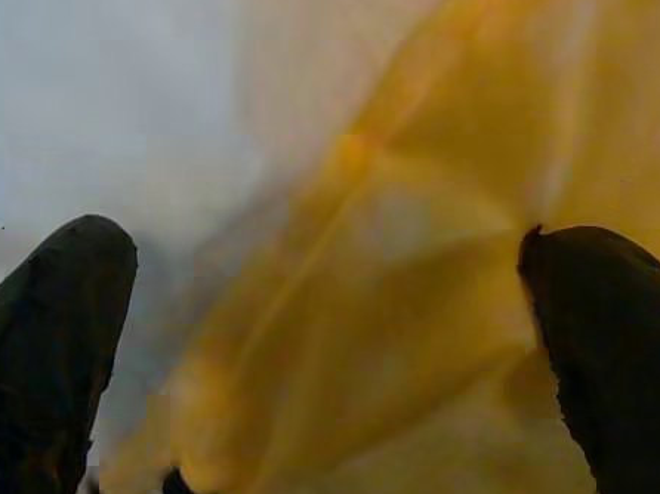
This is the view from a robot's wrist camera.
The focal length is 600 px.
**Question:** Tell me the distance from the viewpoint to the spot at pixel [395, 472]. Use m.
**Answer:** 0.113

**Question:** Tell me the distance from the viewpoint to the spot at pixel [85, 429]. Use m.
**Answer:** 0.075

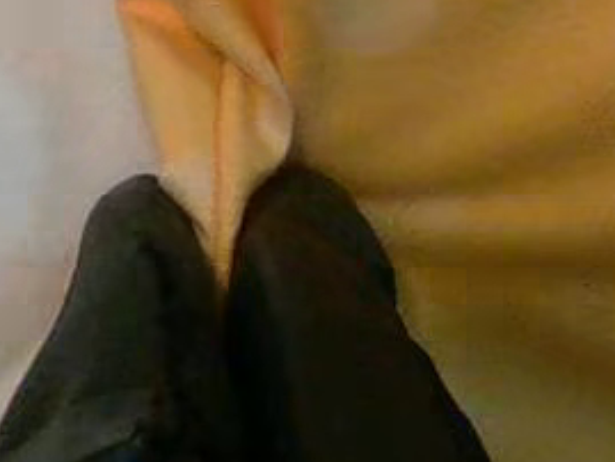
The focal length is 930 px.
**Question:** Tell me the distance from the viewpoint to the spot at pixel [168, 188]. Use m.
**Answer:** 0.090

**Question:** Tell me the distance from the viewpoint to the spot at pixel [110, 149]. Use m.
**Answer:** 0.099

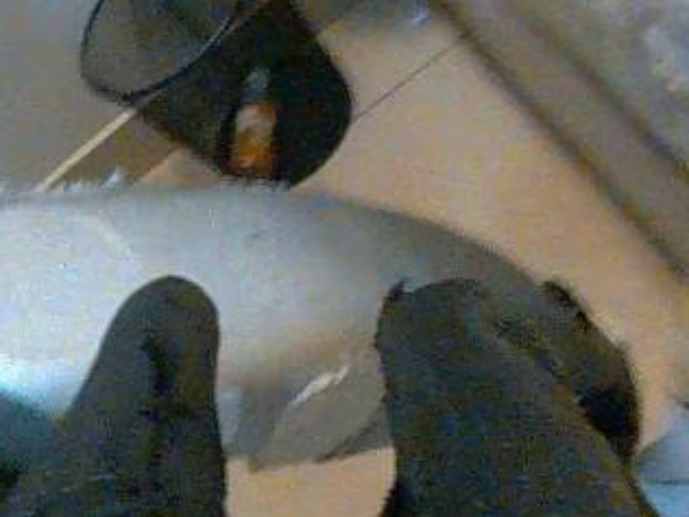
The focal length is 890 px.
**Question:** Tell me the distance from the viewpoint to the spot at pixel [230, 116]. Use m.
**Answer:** 1.090

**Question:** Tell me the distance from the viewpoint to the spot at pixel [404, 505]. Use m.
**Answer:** 0.081

